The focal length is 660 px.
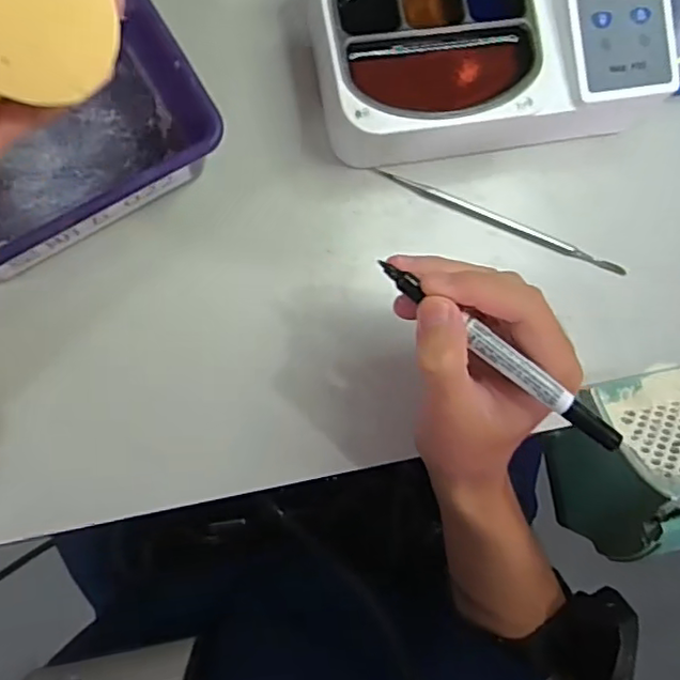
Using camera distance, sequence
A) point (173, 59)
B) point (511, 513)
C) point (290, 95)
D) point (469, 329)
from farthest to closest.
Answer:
point (290, 95) > point (511, 513) > point (173, 59) > point (469, 329)

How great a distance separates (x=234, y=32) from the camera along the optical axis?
40.0 centimetres

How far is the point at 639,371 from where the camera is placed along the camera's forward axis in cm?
40.4

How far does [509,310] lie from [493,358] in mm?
22

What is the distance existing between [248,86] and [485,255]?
17.5 centimetres

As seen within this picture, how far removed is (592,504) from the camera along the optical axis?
41.0 centimetres

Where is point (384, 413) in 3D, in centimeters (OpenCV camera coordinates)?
(2.6, 4.3, 37.5)

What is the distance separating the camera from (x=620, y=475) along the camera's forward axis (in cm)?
36.8

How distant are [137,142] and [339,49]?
12.5cm

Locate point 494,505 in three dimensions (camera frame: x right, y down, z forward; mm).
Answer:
(85, 91, 353)

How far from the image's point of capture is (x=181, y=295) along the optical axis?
382 millimetres

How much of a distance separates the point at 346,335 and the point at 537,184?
15.6cm

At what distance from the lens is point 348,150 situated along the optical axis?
1.291ft

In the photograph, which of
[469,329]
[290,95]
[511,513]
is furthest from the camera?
[290,95]

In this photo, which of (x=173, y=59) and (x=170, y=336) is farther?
(x=170, y=336)

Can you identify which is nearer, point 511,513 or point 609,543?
point 511,513

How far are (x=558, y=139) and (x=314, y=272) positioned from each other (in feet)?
0.542

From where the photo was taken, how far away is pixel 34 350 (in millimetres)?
364

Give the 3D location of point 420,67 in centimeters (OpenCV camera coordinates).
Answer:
(4.5, -15.1, 37.1)

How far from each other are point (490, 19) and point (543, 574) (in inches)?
12.55

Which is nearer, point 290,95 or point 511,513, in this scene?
point 511,513

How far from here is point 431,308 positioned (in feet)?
0.931

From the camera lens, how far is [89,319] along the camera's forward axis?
1.221ft
